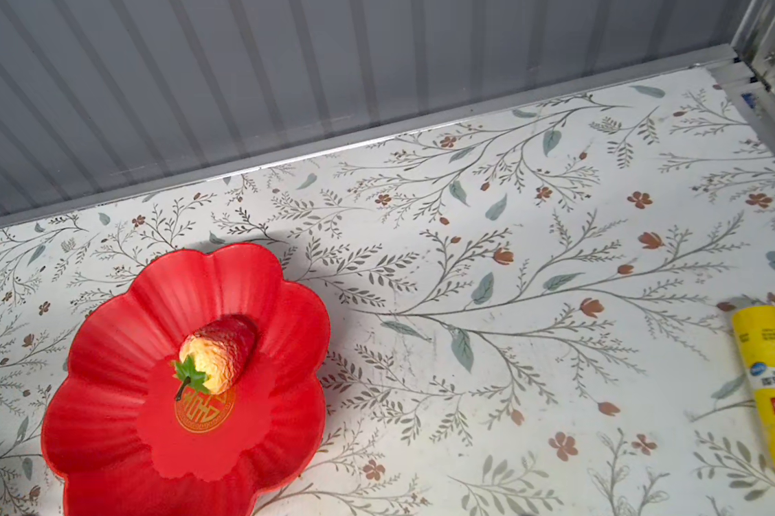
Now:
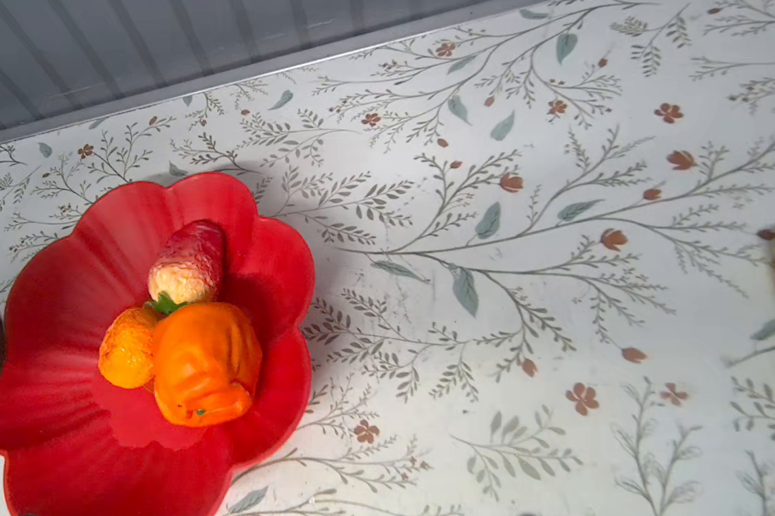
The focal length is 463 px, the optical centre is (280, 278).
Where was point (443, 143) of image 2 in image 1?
[445, 221]
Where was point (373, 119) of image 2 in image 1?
[385, 199]
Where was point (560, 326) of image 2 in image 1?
[544, 382]
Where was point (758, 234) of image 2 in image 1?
[718, 306]
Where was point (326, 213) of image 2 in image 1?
[342, 279]
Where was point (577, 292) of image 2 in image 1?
[559, 352]
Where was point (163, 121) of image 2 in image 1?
[205, 197]
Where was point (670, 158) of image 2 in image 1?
[640, 238]
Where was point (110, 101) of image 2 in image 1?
[161, 178]
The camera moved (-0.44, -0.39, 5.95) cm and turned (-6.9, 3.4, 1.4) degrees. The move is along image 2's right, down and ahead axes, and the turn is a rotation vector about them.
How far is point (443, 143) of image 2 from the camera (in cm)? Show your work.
Match in image 1: (445, 221)
Lens distortion: small, but non-square pixels can throw off triangulation
Estimated depth ≈ 37.2 cm
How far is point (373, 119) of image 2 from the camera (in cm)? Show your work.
Match in image 1: (385, 199)
Lens distortion: small, but non-square pixels can throw off triangulation
Estimated depth ≈ 40.2 cm
